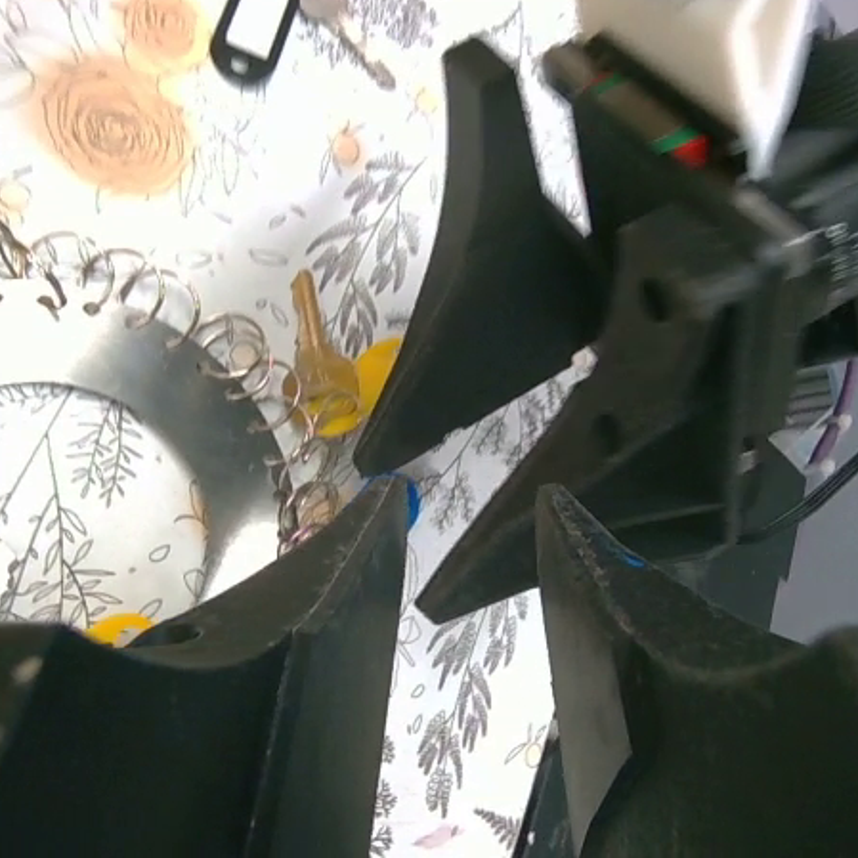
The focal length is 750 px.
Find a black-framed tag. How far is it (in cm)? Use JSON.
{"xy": [264, 6], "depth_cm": 25.8}
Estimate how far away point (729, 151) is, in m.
0.131
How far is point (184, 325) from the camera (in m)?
0.225
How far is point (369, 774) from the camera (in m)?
0.102
